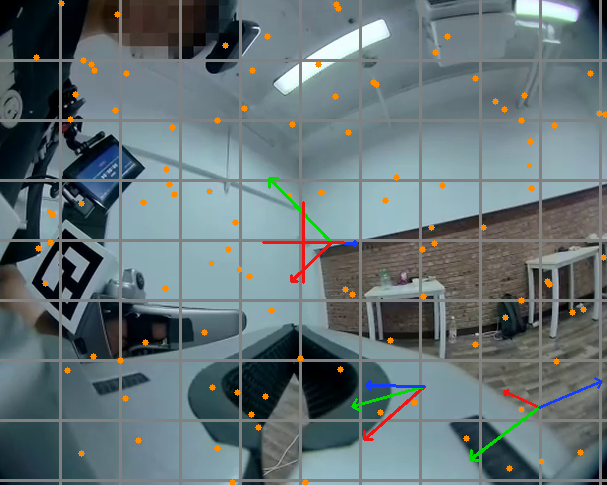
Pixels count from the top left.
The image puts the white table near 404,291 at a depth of 5 feet.
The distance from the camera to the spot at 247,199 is 6 feet.
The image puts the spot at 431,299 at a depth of 6 feet.
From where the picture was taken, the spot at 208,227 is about 5 feet away.
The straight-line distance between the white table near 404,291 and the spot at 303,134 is 9 feet.
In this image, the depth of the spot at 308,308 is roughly 8 feet.
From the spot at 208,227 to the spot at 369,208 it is 7 feet.
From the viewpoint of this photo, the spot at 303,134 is 8 feet away.
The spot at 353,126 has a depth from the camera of 7 feet.
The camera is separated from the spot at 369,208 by 7 feet.
